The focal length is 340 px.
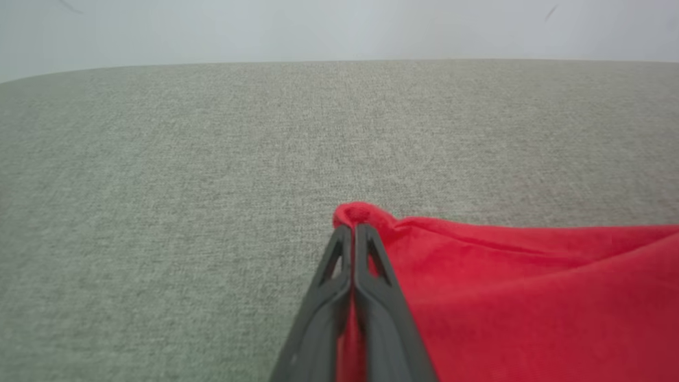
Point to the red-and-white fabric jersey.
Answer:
(562, 320)

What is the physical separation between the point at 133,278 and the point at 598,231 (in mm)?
164

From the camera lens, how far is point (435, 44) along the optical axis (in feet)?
1.390

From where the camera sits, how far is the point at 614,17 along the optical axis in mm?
411

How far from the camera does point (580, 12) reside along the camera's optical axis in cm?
40.6

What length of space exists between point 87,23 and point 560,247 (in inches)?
19.80

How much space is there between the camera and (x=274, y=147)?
165 millimetres

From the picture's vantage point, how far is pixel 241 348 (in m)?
0.097

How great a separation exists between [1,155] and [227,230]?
0.147 m

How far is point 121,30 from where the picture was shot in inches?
15.41

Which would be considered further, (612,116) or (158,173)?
(612,116)

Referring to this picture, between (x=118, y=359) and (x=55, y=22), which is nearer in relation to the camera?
(x=118, y=359)

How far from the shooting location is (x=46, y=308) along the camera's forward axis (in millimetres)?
106

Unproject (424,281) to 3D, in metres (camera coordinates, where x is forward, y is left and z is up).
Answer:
(0.109, -0.028, -0.030)

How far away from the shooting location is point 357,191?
0.141 meters

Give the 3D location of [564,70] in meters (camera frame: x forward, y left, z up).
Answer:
(0.250, -0.171, 0.092)

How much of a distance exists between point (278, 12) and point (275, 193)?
0.326 metres

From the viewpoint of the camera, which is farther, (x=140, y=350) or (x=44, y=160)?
(x=44, y=160)
